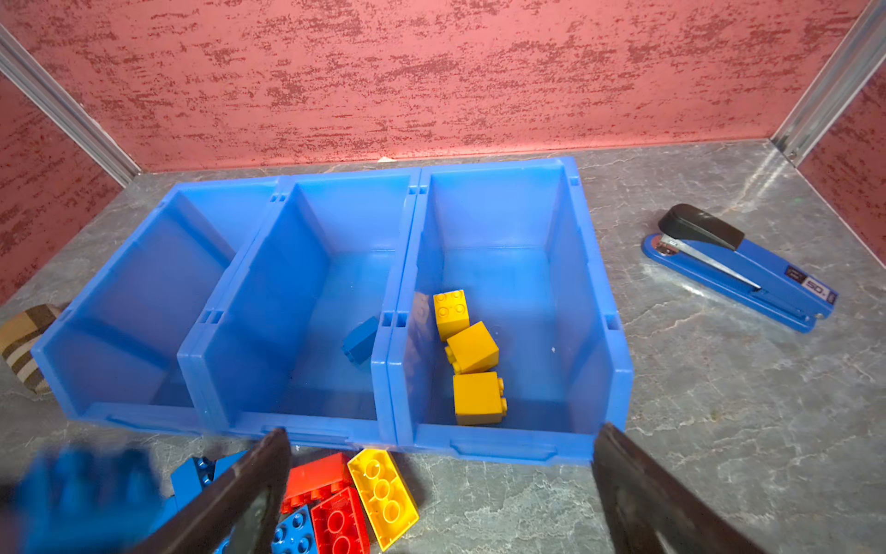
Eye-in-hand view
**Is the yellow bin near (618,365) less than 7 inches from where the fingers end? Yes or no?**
Yes.

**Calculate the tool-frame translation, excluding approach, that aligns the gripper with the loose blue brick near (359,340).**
Move the gripper 0.08 metres left and 0.11 metres down.

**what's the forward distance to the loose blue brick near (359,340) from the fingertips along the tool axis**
Estimated 0.18 metres.

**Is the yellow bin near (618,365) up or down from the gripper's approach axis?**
To aim directly at the yellow bin near (618,365), the end effector must shift, in its own frame, down.

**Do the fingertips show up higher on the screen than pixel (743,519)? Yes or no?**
Yes.

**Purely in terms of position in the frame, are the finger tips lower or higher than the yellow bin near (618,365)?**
In the frame, the finger tips appear lower than the yellow bin near (618,365).

